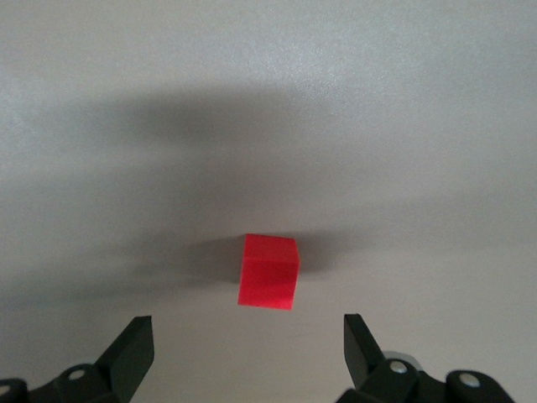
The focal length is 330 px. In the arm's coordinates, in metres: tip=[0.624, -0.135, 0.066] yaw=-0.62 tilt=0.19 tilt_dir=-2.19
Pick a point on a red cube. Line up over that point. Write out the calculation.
Red cube: pixel (271, 260)
Spot straight below the gripper: (252, 280)
Gap right in the image ≈ 0.012 m
Gap up in the image ≈ 0.013 m
Image right, in the arm's axes = (cos(yaw), sin(yaw)) = (cos(-0.62), sin(-0.62)) = (0.814, -0.581)
Image up, in the arm's axes = (-sin(yaw), cos(yaw)) = (0.581, 0.814)
Move = gap right × image right + gap up × image up = 0.012 × (0.814, -0.581) + 0.013 × (0.581, 0.814) = (0.017, 0.004) m
Target = tip + move = (0.624, -0.135) + (0.017, 0.004) = (0.641, -0.131) m
Length of the move = √(0.017² + 0.004²) = 0.017 m
Lined up already (within 0.02 m)? 0.017 < 0.02, so yes
